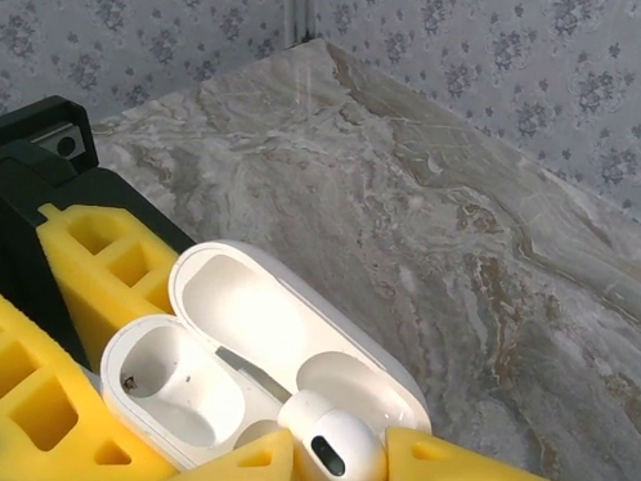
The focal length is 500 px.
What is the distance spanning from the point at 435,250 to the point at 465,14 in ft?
1.02

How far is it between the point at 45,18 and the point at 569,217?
2.127 ft

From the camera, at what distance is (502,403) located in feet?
1.31

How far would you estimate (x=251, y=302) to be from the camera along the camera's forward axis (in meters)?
0.10

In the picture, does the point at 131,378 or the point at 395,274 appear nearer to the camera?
the point at 131,378

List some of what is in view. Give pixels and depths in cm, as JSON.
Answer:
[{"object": "white earbud", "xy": [332, 452], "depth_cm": 8.3}]

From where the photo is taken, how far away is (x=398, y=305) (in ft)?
1.52

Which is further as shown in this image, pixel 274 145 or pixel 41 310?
pixel 274 145

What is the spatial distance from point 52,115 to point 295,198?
1.379ft

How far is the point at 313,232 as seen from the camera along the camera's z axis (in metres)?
0.53

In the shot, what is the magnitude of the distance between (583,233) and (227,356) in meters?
0.53

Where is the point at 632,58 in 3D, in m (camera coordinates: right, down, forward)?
(0.310, -0.181, 0.493)

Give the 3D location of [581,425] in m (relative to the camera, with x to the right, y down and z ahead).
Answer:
(0.208, 0.148, 0.385)

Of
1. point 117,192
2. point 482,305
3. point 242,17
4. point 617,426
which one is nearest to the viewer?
point 117,192

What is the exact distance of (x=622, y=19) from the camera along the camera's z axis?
48.6 centimetres

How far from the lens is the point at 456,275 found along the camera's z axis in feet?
1.60

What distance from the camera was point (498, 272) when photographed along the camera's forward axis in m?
0.49

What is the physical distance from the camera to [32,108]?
5.59 inches
